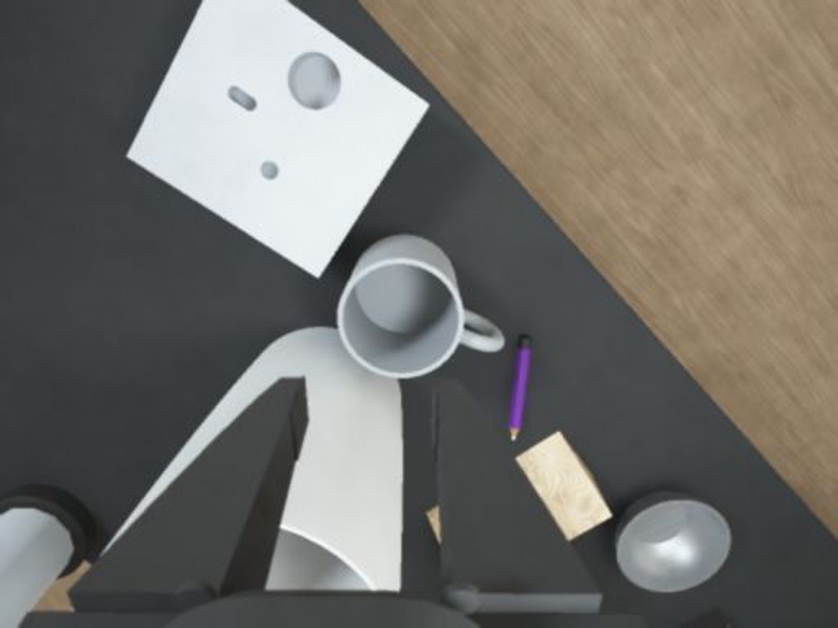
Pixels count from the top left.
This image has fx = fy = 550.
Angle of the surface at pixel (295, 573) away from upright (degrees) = 2
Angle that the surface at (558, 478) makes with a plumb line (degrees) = 42
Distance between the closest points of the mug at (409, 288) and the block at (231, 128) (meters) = 0.02
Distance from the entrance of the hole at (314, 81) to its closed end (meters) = 0.02
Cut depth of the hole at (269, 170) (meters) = 0.01
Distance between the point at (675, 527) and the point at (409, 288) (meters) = 0.32
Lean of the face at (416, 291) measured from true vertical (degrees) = 90
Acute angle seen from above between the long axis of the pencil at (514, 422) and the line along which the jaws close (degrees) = 88
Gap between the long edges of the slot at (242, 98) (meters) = 0.01
